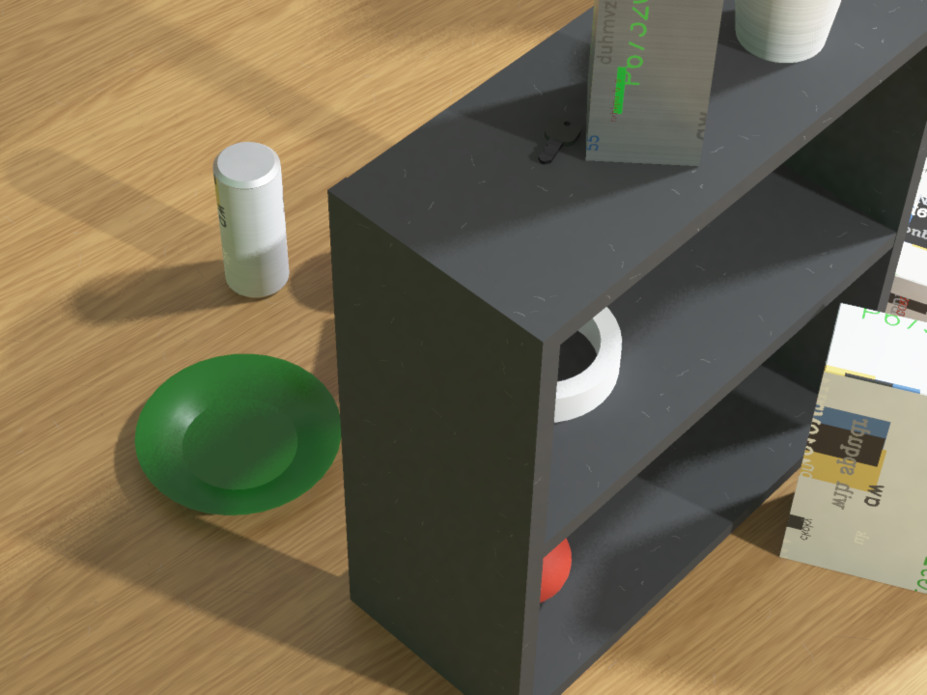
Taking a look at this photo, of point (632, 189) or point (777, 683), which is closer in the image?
point (632, 189)

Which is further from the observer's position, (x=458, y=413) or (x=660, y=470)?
(x=660, y=470)

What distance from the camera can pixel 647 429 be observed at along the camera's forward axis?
1.240 m

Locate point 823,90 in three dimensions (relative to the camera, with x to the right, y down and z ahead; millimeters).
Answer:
(215, -154, 1154)

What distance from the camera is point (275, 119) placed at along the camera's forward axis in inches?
68.69

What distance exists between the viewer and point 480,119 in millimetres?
1134

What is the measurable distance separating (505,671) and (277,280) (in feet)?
1.466

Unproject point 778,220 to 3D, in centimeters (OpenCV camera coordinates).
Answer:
(22.3, -9.0, 136.5)

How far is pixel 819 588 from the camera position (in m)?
1.420

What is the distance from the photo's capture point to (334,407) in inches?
59.13

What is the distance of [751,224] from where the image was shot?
1.362 meters

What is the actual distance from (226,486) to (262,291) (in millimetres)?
196

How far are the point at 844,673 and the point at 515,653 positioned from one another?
10.44 inches

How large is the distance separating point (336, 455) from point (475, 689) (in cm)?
24.4

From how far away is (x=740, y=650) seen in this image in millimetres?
1385

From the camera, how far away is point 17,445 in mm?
1497

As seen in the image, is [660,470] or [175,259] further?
[175,259]
